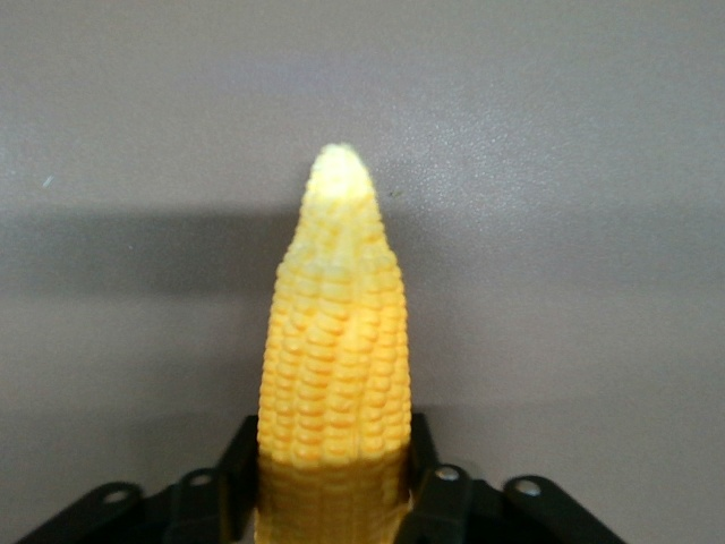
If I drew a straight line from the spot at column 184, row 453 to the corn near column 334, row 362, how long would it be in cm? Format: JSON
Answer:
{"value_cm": 7.3}
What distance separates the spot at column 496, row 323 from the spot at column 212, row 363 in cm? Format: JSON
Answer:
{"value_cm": 9.7}
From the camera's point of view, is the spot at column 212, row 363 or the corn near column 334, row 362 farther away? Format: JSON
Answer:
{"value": "spot at column 212, row 363"}
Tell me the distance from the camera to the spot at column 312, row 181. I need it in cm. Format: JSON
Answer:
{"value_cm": 13.5}
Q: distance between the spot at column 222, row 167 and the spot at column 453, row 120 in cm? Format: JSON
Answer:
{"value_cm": 7.5}
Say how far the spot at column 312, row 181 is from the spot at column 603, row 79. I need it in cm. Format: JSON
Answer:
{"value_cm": 9.8}
